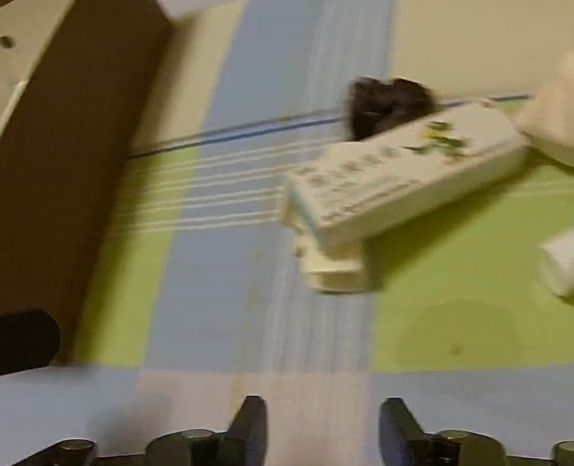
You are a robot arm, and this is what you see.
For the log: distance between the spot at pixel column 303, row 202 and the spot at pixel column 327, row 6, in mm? Roughly 245 mm.
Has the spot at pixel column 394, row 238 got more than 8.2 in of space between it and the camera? yes
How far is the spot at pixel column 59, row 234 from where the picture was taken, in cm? Close to 35.5 cm.
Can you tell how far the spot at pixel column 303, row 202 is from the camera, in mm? That's 264 mm.
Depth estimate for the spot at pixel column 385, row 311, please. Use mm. About 282 mm from the camera.
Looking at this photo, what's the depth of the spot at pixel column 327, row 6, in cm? Roughly 43.5 cm from the viewpoint.
